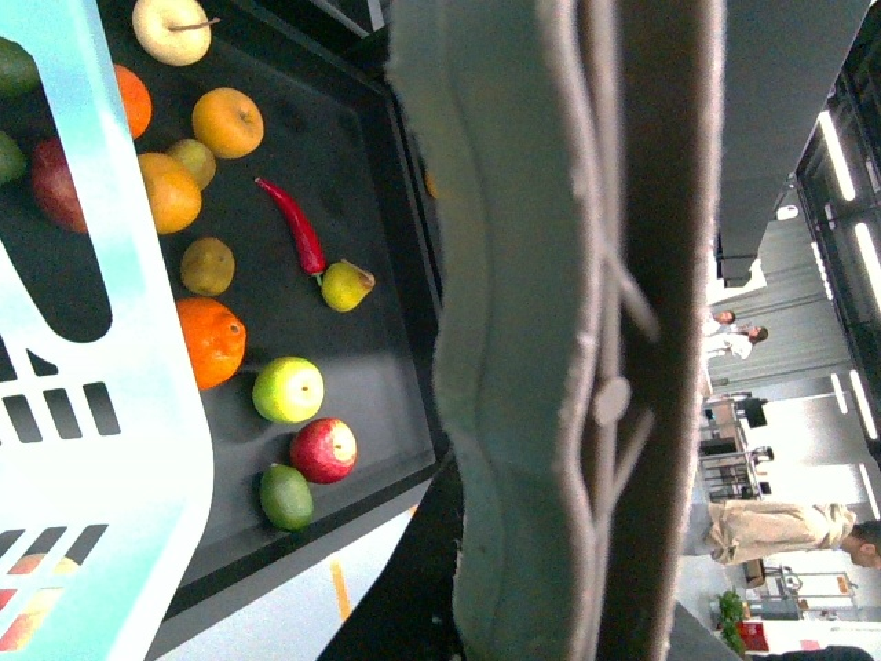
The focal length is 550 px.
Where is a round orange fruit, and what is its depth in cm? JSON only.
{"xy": [215, 336], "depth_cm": 53.4}
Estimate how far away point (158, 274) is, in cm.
19.9
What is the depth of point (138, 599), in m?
0.176
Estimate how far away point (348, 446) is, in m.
0.670
